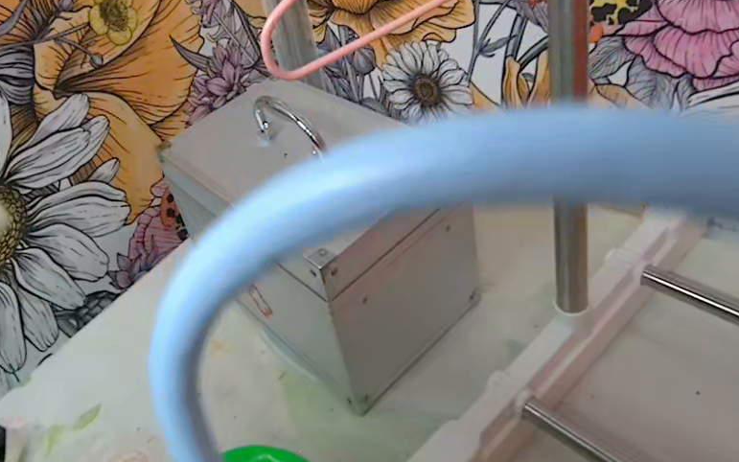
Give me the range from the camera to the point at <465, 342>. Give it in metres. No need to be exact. It's 0.59 m away.
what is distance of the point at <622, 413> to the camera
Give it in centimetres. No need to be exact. Somewhere near 52 cm.
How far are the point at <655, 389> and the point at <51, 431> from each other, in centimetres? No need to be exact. I get 51 cm.
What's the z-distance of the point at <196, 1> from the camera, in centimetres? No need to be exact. Estimated at 71 cm.
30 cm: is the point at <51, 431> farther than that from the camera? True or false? true
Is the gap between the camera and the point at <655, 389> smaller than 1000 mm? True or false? true
